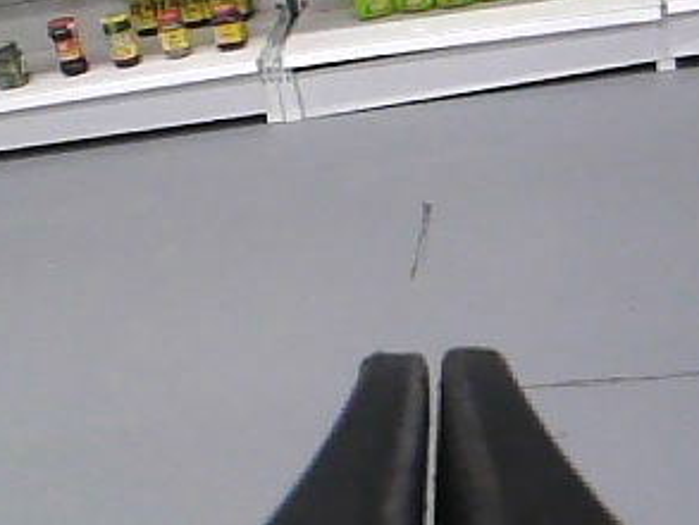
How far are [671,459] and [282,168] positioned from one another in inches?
50.64

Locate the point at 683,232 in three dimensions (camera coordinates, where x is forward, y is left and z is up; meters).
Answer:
(2.011, -0.575, 0.050)

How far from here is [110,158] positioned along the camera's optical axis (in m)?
2.819

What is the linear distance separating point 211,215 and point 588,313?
89.6cm

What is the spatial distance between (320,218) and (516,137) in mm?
476

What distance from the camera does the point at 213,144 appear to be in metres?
2.788

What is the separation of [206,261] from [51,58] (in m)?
1.105

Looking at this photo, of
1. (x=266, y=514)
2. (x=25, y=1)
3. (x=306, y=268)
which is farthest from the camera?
(x=25, y=1)

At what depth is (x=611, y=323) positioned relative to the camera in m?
1.813

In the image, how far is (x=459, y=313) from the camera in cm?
192.7

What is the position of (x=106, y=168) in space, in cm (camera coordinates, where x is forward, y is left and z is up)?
(278.0, 56.5, 22.1)

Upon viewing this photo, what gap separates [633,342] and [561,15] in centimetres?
112.9

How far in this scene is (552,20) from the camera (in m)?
2.653

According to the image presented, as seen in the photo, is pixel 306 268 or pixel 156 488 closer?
pixel 156 488

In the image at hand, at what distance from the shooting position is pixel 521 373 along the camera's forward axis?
5.746ft

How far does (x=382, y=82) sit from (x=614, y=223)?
0.857 m

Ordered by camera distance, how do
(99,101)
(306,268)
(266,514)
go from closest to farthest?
1. (266,514)
2. (306,268)
3. (99,101)

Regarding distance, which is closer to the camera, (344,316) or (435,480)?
(435,480)

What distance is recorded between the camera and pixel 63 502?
5.596 feet

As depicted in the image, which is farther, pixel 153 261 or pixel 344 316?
pixel 153 261

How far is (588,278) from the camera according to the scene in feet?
6.372

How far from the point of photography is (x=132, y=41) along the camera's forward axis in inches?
113.75

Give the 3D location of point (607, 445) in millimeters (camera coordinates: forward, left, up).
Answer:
(1570, -339, -240)
